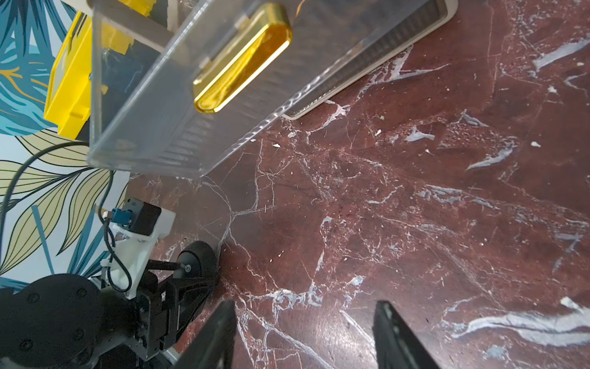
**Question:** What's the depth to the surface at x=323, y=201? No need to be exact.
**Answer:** around 31cm

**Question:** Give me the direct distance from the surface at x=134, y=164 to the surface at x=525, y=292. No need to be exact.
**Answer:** around 26cm

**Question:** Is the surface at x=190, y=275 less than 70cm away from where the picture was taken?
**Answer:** yes

